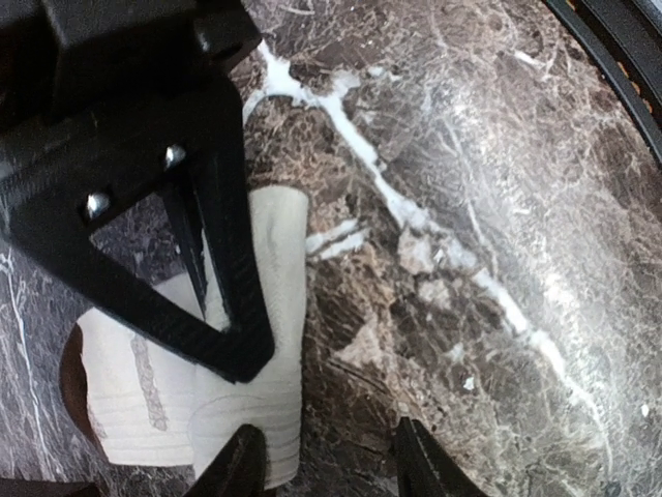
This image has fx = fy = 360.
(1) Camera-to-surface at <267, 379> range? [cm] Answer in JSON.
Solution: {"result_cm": 9.9}
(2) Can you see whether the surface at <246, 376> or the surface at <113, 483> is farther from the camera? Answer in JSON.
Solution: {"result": "surface at <113, 483>"}
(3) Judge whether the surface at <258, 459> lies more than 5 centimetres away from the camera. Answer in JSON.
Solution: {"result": true}
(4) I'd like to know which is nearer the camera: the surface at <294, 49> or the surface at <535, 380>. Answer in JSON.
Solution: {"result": "surface at <535, 380>"}
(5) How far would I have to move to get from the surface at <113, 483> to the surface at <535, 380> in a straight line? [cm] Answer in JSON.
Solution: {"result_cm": 20.2}
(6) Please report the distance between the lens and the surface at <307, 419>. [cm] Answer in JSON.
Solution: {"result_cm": 11.3}
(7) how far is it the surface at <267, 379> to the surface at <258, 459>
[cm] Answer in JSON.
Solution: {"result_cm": 2.4}
